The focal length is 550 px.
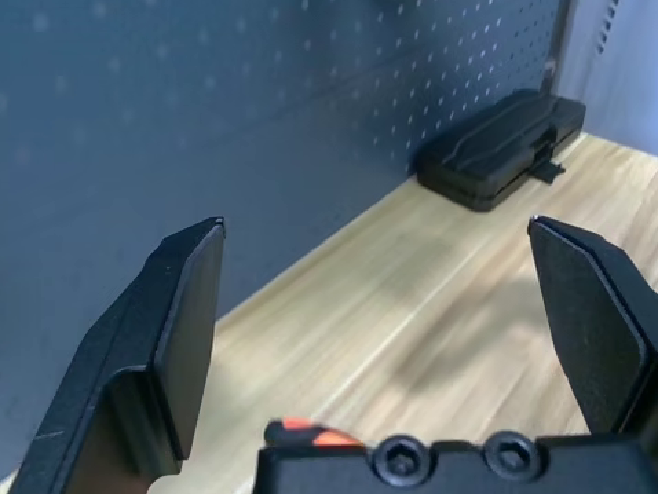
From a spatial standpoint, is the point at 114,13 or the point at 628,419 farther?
the point at 114,13

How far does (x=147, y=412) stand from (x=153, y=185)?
21.3cm

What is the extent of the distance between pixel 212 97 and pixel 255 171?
62mm

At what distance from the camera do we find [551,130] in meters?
0.524

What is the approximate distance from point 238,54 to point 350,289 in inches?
7.55

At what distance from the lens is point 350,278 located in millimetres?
415

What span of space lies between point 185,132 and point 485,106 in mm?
381

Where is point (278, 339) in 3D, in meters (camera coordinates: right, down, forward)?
(-0.034, 0.062, 0.374)

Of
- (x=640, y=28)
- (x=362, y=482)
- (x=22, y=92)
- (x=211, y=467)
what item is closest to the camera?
(x=362, y=482)

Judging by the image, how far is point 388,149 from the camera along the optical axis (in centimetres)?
44.7

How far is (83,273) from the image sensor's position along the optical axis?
0.273 metres

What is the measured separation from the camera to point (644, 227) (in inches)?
18.15

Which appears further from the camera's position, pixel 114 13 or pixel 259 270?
pixel 259 270

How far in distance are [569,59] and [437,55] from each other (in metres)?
0.640

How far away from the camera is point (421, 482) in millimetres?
60

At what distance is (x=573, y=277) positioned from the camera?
106 mm

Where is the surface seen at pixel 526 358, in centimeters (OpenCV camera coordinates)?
(13.4, 7.5, 36.2)

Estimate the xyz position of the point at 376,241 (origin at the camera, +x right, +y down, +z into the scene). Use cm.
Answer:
(3.9, -0.5, 44.2)

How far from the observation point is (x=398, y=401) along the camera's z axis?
33.7cm

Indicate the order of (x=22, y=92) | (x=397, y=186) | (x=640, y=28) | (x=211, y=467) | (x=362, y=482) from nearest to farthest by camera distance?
(x=362, y=482) → (x=22, y=92) → (x=211, y=467) → (x=397, y=186) → (x=640, y=28)

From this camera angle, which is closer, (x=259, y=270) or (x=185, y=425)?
(x=185, y=425)

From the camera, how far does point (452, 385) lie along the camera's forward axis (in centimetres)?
34.6

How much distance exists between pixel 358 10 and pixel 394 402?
0.251m
